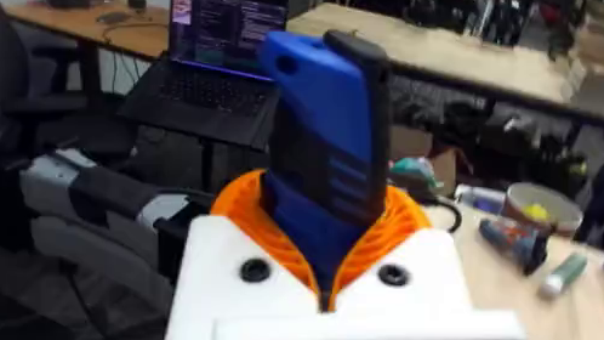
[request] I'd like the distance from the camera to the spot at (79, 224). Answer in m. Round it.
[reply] 0.5 m
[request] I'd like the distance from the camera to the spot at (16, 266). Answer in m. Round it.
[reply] 1.7 m
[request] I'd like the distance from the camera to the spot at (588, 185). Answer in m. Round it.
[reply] 2.5 m
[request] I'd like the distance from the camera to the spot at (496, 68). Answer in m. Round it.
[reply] 2.1 m
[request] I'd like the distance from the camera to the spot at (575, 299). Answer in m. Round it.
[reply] 0.7 m
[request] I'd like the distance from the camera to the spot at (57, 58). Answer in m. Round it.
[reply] 1.8 m
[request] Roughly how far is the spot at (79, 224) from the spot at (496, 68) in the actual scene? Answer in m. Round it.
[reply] 2.1 m
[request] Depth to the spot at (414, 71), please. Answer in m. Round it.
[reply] 1.9 m
